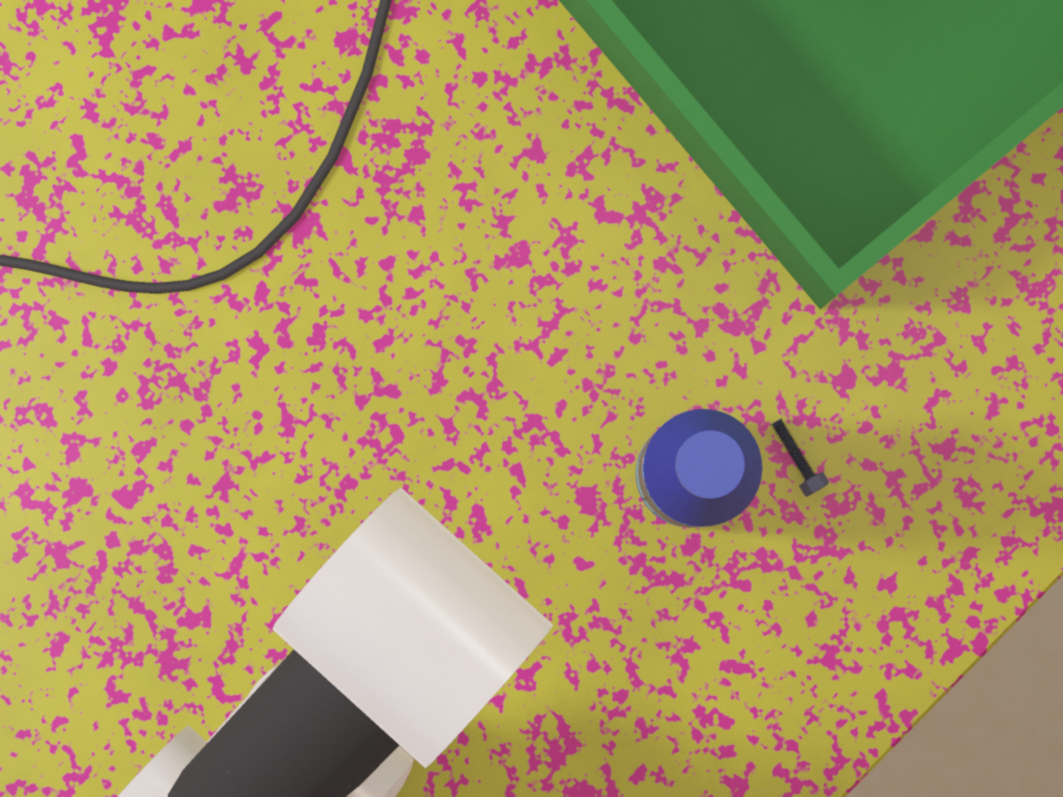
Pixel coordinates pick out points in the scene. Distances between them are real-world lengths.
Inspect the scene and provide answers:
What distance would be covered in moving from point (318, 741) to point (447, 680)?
0.079m

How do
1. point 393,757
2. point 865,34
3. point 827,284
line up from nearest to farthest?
point 393,757 < point 827,284 < point 865,34

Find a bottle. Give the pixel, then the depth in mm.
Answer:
(699,469), 1137 mm

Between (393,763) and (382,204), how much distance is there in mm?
318

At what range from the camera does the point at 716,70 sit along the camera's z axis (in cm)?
131.2

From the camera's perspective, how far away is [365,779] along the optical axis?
3.596ft

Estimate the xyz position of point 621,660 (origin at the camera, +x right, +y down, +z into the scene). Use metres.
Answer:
(0.046, 0.133, 1.299)

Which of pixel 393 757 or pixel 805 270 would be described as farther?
pixel 805 270

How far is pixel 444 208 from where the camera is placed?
1.312 metres

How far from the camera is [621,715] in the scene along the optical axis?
1.298 meters

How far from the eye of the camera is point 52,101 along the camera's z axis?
1.316 metres

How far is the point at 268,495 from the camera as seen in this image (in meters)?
1.305

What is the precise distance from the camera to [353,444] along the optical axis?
51.41 inches

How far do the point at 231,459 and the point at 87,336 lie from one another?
9.7cm

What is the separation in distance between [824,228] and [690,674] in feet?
0.777

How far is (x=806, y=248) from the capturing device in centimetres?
123.5

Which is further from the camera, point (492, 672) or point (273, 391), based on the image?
point (273, 391)

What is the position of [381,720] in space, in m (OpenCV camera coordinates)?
(-0.052, 0.112, 0.894)
